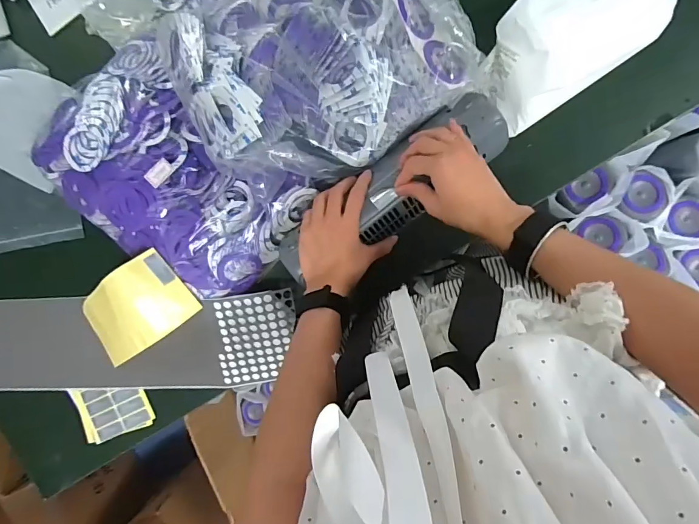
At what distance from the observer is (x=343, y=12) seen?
0.49 meters

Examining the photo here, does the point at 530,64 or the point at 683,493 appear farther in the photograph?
the point at 530,64

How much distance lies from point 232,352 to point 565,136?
0.54 m

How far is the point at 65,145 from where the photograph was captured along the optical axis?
0.53m

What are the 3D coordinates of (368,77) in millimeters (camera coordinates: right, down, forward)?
(21, -208, 453)

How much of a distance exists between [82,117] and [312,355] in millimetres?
448

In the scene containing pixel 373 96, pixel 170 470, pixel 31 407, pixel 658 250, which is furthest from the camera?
pixel 170 470

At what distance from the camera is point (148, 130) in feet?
1.71

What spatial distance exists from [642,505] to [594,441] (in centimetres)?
2.9

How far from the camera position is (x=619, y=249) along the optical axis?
24.85 inches

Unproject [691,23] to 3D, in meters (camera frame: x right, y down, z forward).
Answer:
(0.409, -0.285, 0.482)

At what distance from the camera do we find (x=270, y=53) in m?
0.47

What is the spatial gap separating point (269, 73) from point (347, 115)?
0.341 ft

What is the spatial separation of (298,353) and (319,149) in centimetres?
25.6

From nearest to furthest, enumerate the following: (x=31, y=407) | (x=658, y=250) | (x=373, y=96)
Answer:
1. (x=373, y=96)
2. (x=658, y=250)
3. (x=31, y=407)

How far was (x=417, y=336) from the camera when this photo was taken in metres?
0.32

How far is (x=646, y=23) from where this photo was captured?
47.2 cm

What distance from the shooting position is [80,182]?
0.55m

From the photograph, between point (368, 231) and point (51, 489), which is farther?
point (51, 489)

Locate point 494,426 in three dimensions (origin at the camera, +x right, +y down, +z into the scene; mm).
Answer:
(70, 79, 194)

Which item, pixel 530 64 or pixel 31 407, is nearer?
pixel 530 64

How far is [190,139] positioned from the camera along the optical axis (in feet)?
1.76

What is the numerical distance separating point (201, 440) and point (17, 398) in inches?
13.50
